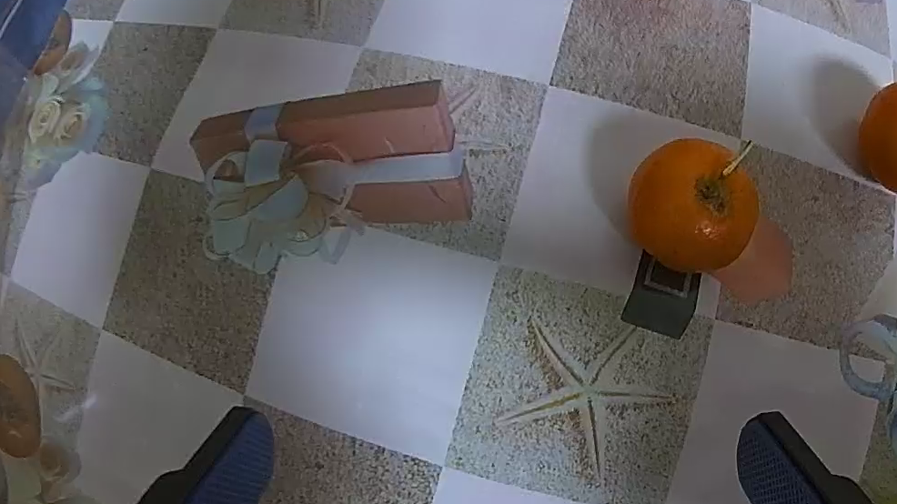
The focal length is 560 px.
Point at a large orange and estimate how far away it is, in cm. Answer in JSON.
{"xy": [690, 209], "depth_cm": 13.8}
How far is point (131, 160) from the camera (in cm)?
18.0
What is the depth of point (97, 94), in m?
0.189
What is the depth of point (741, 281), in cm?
16.3
